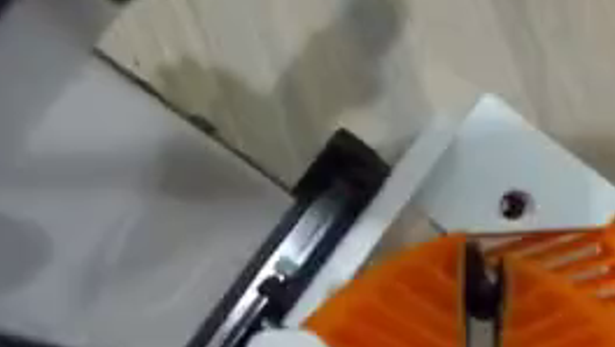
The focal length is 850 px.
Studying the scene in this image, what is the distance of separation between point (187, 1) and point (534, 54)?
6.78 inches

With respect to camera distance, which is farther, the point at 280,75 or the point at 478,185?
the point at 280,75

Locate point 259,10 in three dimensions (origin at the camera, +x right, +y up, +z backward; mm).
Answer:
(-22, 80, -431)

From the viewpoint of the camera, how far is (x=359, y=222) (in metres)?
0.230

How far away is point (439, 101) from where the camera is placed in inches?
16.37

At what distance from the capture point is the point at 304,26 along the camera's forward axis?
0.427 m

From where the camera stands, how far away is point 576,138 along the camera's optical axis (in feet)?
1.325

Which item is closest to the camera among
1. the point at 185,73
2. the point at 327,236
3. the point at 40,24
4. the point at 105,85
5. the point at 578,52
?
the point at 40,24

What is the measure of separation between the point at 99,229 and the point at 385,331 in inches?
2.50

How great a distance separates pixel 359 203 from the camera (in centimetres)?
22.9

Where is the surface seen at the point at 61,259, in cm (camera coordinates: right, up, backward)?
(-4.8, -1.7, -18.1)

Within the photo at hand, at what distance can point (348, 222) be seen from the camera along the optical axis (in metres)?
0.230

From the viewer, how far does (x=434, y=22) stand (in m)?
0.416

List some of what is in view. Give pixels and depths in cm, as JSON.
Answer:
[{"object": "holder", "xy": [504, 196], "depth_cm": 24.3}]

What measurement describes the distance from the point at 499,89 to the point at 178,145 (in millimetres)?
250

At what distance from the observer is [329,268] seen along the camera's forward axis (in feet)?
0.752

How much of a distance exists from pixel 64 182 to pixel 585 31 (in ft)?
0.985

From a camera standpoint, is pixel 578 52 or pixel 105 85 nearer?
pixel 105 85
